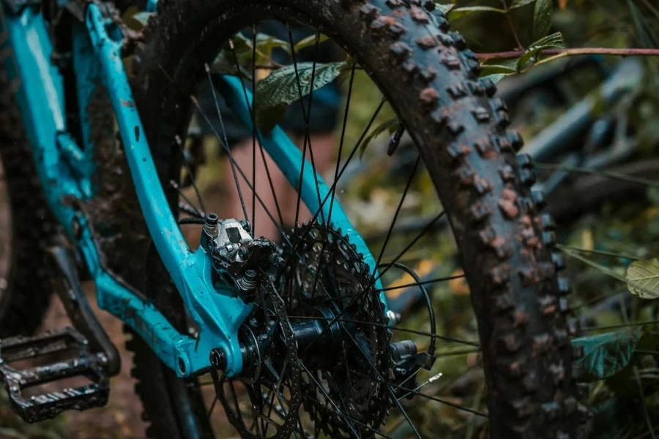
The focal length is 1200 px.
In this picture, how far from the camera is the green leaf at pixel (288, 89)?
The green leaf at pixel (288, 89) is at a depth of 109.8 centimetres.
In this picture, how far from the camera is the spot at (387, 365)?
The spot at (387, 365) is at a depth of 98.2 centimetres.
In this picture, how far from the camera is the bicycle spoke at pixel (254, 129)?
The bicycle spoke at pixel (254, 129) is at a depth of 113.0 centimetres.
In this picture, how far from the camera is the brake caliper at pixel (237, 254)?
The brake caliper at pixel (237, 254) is at a depth of 99.1 centimetres.
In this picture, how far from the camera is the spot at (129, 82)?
The spot at (129, 82) is at a depth of 118.7 centimetres.
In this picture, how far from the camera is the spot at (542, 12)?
The spot at (542, 12) is at a depth of 107.3 centimetres.
